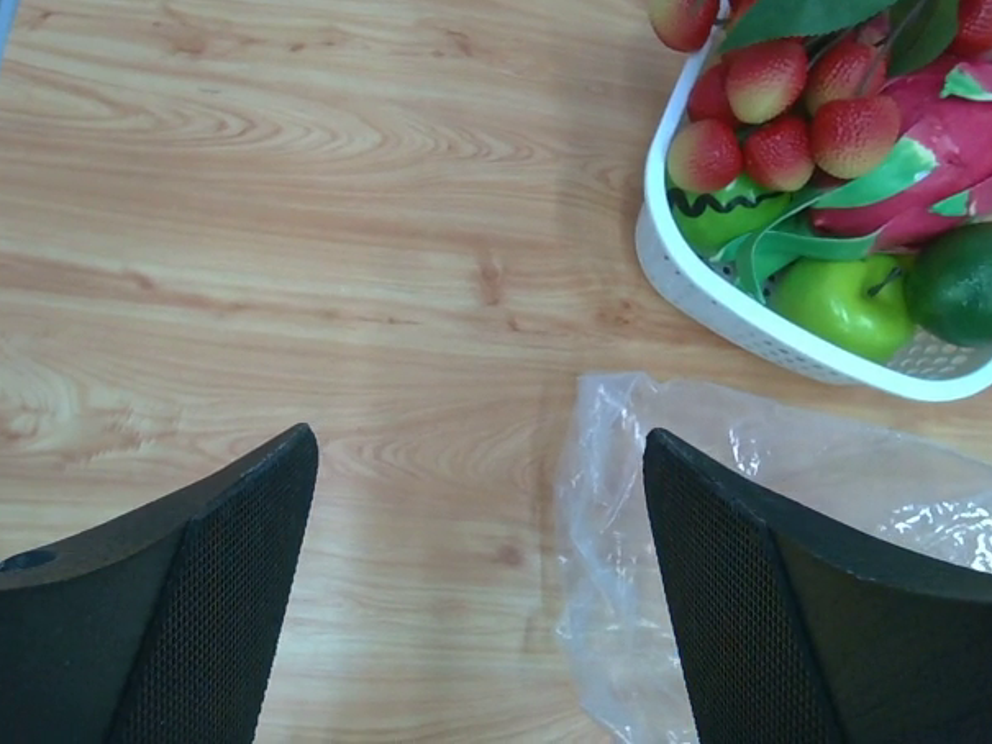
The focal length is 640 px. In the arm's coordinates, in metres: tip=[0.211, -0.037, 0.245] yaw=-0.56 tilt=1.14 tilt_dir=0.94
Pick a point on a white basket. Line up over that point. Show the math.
White basket: at (971, 367)
Where the gripper would land: (426, 497)
Offset right in the image ≈ 0.303 m
Offset up in the image ≈ 0.070 m
Image right, in the arm's axes = (cos(yaw), sin(yaw)) = (cos(-0.56), sin(-0.56)) = (0.847, -0.531)
Image up, in the arm's axes = (-sin(yaw), cos(yaw)) = (0.531, 0.847)
Move = offset right × image right + offset up × image up = 0.303 × (0.847, -0.531) + 0.070 × (0.531, 0.847) = (0.294, -0.102) m
Target = tip + move = (0.211, -0.037) + (0.294, -0.102) = (0.505, -0.139) m
Length of the move = √(0.294² + (-0.102)²) = 0.311 m
Lined up already (within 0.02 m)? 0.311 ≥ 0.02, so no
